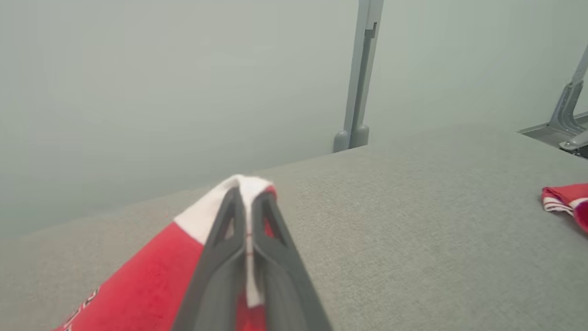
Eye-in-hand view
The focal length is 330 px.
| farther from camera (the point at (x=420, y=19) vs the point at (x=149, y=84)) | the point at (x=420, y=19) |
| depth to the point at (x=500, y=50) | 105.0 cm |
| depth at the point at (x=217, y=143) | 75.0 cm |
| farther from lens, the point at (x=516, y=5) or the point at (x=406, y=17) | the point at (x=516, y=5) |
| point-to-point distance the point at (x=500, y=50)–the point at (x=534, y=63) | 21.1 cm |
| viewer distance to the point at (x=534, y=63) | 116.5 cm |
